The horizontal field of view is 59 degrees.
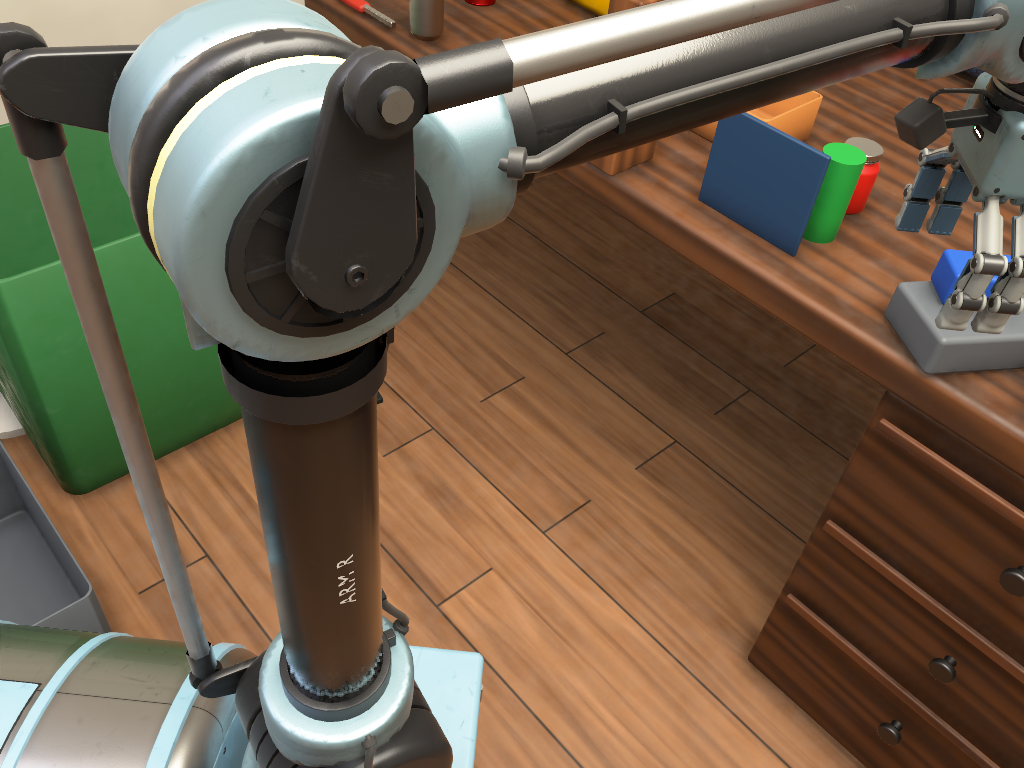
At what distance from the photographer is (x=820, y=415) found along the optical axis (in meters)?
2.183

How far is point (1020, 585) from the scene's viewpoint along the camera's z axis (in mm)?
1095

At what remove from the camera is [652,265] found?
8.425ft

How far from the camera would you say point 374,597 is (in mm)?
552

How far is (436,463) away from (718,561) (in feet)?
2.076

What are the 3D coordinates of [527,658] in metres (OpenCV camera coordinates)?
(0.029, 0.506, 1.662)

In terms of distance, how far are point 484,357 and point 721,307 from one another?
0.690m

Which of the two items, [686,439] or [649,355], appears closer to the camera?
[686,439]

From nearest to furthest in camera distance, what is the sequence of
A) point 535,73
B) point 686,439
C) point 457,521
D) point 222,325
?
point 535,73 < point 222,325 < point 457,521 < point 686,439

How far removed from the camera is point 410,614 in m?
1.708

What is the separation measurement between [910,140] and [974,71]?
1324 millimetres

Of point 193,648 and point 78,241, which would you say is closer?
point 78,241

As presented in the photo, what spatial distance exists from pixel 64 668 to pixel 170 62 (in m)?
0.750

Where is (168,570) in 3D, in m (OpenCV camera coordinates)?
(-0.227, 0.123, 0.595)

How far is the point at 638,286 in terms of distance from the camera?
8.178 feet

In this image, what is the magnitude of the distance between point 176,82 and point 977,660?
1.325m

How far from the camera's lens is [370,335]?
374 mm

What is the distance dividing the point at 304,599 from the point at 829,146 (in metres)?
1.036

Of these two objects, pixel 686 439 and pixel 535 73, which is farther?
pixel 686 439

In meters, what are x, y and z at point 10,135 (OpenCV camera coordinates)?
(-1.012, -0.502, 1.820)

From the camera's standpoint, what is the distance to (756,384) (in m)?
2.244

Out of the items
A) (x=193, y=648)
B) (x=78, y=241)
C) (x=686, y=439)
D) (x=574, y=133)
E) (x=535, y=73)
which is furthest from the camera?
(x=686, y=439)

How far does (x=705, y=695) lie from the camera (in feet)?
5.370
